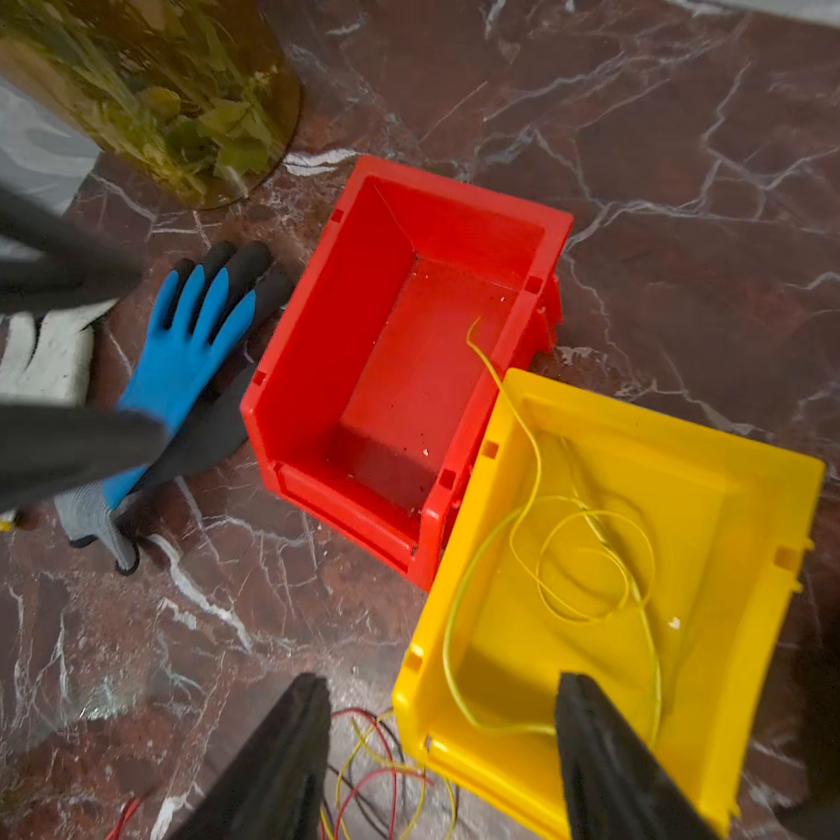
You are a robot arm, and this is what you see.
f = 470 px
Moving straight along its axis, the tool tip reaches the level of the blue glove after 25.3 cm.
In the gripper's forward direction, the gap from the tips to the yellow bin at [719, 494] measures 13.9 cm.
The approach-axis offset between the TCP and the red bin at [369, 397] is 22.0 cm.
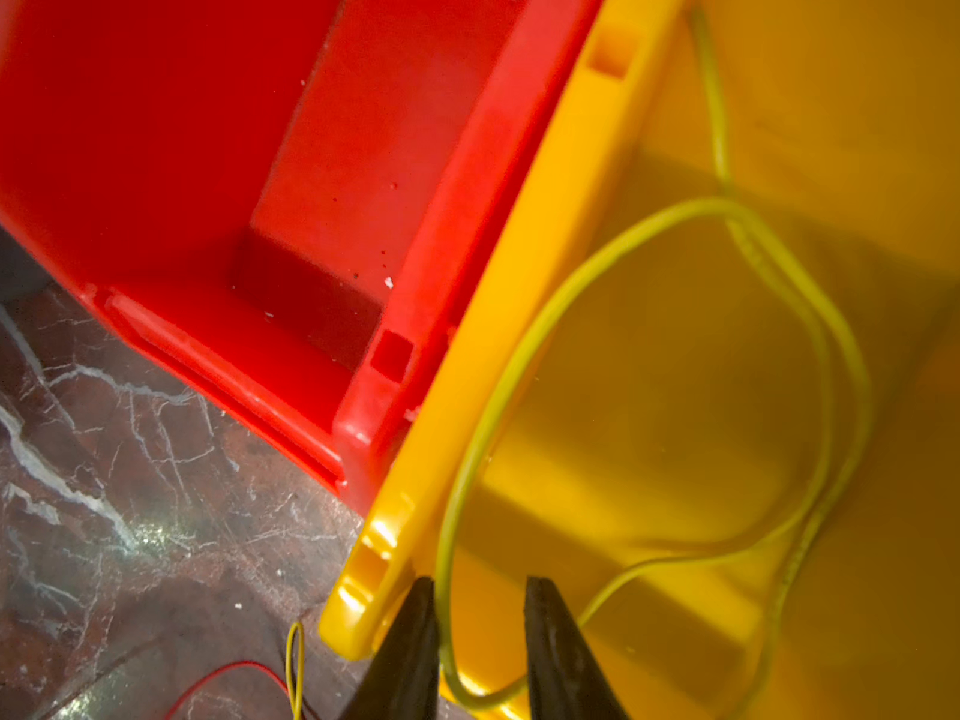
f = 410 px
Moving straight along its axis, the tool tip reaches the level of the red bin at [255, 171] after 10.4 cm.
In the gripper's forward direction, the gap from the tips to the yellow bin at [899, 108] measures 7.0 cm.
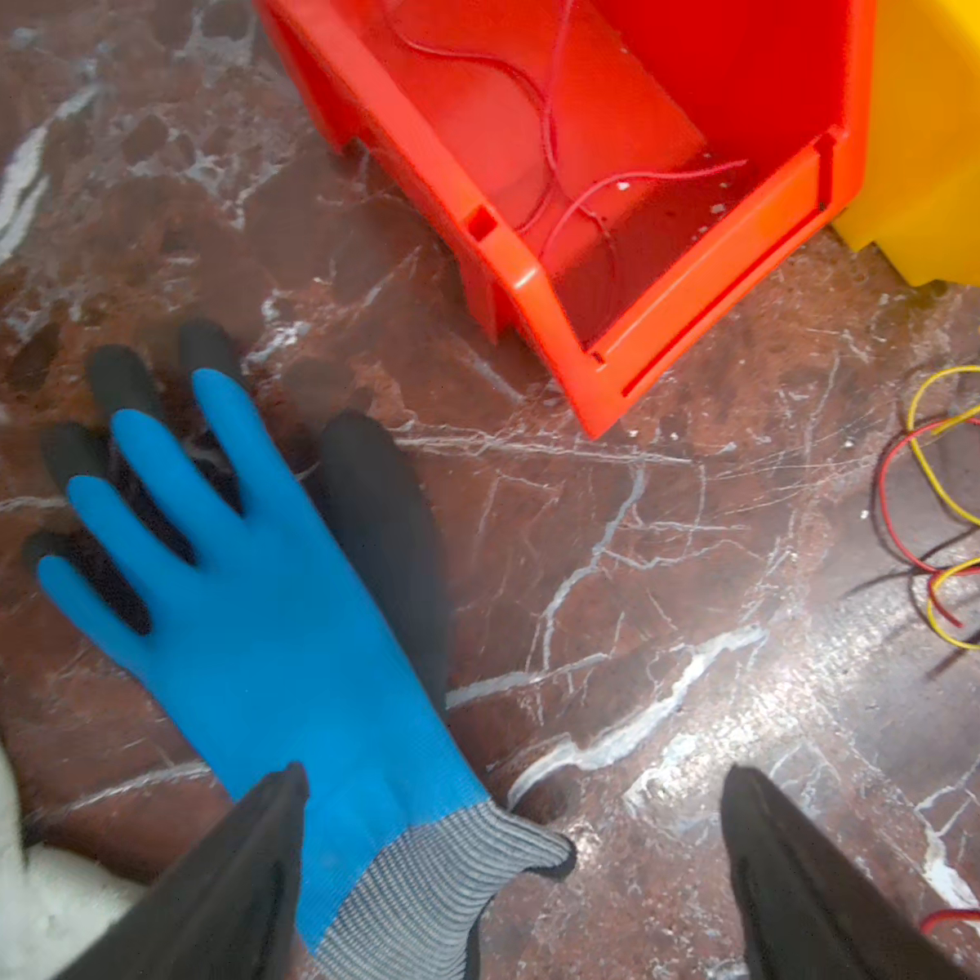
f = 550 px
Moving straight along its axis, the tool tip reaches the level of the red bin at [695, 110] after 18.0 cm.
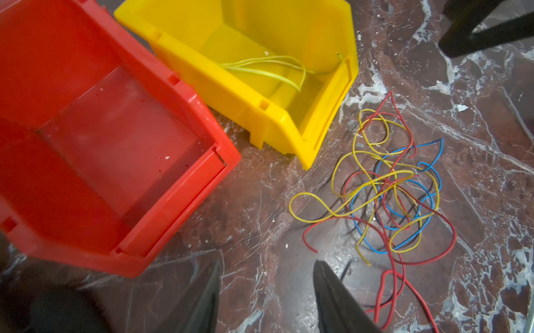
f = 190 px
Moving straight along its axis, the tool tip reaches the level of the red bin at [117, 150] after 10.9 cm.
